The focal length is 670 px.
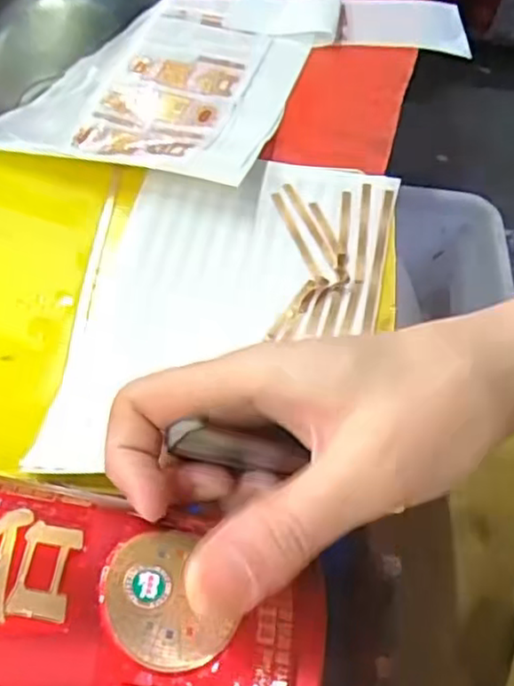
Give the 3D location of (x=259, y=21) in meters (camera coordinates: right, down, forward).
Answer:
(0.002, -0.273, 0.576)

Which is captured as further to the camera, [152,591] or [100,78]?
[100,78]

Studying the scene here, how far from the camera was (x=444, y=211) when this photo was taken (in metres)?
1.158

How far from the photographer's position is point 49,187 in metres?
0.441

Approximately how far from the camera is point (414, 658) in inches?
13.88

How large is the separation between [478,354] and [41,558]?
0.138m

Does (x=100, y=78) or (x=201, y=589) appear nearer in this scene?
(x=201, y=589)

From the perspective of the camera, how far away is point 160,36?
1.839 ft

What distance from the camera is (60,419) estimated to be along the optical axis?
0.363 metres

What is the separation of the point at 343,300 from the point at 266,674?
0.242 metres

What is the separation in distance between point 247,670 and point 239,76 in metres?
0.452

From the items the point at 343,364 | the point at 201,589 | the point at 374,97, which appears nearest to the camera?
the point at 201,589

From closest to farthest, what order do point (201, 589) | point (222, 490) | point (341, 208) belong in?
point (201, 589), point (222, 490), point (341, 208)

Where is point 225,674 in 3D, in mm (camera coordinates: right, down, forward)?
(-8, 89, 181)

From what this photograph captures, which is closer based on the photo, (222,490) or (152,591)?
(152,591)

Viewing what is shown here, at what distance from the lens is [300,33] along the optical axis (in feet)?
1.851

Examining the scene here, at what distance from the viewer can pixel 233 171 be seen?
1.439 ft

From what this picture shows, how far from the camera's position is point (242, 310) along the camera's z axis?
57.0cm

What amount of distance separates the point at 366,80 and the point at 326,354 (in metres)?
0.400

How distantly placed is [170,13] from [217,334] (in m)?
0.277

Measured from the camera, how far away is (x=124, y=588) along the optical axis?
0.183 metres

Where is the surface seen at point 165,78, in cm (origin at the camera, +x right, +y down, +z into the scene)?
(-7.1, -20.4, 52.2)

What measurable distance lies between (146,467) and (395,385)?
0.080m
